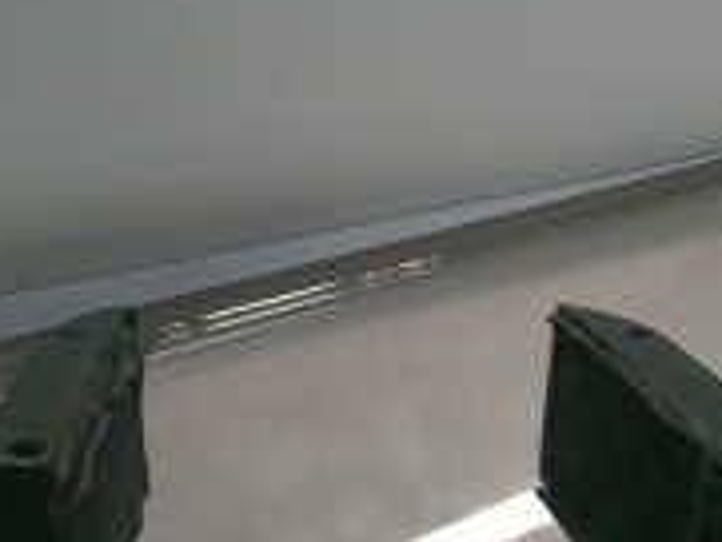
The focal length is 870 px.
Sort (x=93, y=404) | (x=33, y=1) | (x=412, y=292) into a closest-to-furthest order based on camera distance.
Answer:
(x=93, y=404)
(x=33, y=1)
(x=412, y=292)

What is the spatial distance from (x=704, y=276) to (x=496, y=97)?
7.2 cm

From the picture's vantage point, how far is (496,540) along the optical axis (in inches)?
5.97

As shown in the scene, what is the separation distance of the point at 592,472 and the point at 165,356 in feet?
0.30

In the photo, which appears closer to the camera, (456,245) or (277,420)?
(277,420)

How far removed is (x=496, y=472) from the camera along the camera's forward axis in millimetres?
161

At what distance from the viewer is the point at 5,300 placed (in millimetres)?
161

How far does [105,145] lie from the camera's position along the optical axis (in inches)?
5.55

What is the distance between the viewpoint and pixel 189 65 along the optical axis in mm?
136

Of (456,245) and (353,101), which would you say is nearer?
(353,101)

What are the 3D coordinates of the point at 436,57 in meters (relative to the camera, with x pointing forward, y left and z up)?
(0.161, -0.013, 0.038)

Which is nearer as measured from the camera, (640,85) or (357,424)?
(357,424)

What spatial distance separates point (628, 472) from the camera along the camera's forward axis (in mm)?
86

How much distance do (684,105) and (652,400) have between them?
150 millimetres

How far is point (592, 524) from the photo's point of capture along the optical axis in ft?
0.30

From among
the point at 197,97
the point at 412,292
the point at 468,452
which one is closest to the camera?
the point at 197,97

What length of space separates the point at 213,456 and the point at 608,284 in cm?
10.1

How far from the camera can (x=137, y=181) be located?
0.15 m

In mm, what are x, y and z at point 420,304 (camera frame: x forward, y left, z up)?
(185, -12, -7)

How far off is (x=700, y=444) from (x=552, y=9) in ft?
0.36

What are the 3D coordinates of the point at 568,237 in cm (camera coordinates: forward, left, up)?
(21.0, -4.7, 0.8)

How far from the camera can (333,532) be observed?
145 mm
